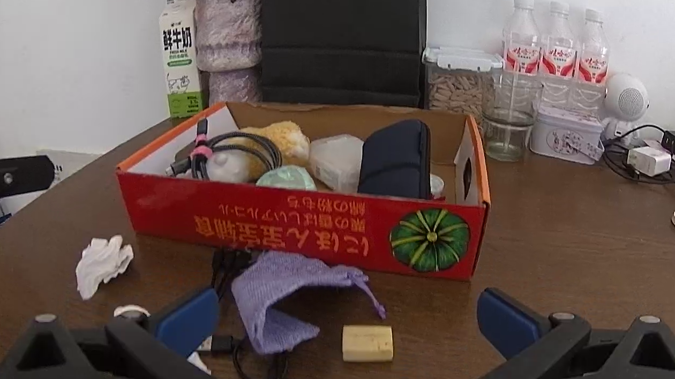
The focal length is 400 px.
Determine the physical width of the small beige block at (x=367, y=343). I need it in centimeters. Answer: I'd say 3.2 centimeters.
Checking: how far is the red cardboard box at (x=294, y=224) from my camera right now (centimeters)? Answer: About 30.6 centimeters.
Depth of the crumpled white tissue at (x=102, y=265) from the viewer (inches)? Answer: 11.0 inches or so.
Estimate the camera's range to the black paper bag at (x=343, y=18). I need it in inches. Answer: I'd say 21.5 inches.
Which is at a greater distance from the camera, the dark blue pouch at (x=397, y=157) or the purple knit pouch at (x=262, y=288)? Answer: Looks like the dark blue pouch.
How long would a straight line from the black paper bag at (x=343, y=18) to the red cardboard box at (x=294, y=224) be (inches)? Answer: I get 14.7 inches.
